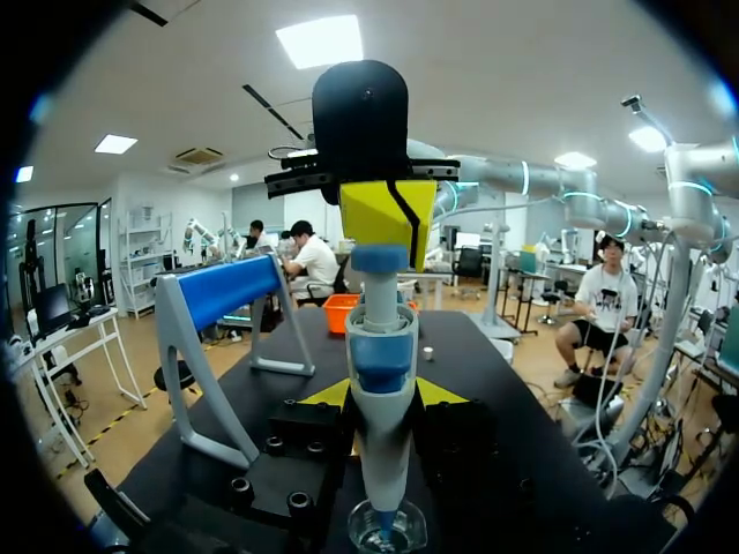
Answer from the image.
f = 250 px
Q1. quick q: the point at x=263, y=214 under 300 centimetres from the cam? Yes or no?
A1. no

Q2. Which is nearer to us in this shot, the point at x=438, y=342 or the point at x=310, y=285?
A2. the point at x=438, y=342

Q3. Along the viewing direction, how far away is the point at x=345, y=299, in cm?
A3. roughly 87.0 centimetres

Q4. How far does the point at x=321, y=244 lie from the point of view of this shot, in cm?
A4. roughly 247.5 centimetres

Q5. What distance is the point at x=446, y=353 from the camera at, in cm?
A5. roughly 62.7 centimetres

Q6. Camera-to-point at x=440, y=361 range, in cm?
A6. roughly 58.7 centimetres

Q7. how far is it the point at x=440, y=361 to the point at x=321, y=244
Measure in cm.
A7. roughly 214.1 centimetres

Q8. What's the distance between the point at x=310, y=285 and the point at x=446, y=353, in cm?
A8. roughly 206.5 centimetres

